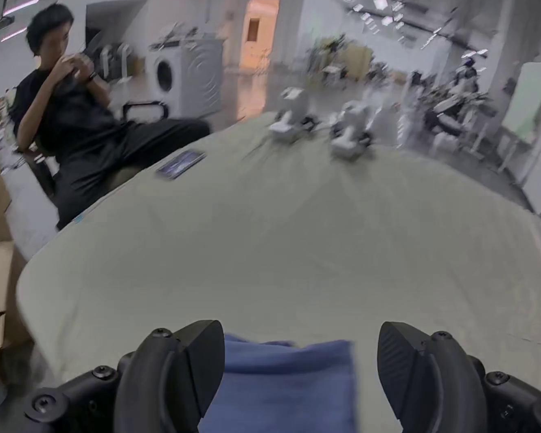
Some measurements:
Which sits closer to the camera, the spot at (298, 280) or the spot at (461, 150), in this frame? spot at (298, 280)
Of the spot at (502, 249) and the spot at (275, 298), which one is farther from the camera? spot at (502, 249)
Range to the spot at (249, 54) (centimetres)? 604.1
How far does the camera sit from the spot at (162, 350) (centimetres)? 7.2
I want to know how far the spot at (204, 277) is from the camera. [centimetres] 36.5
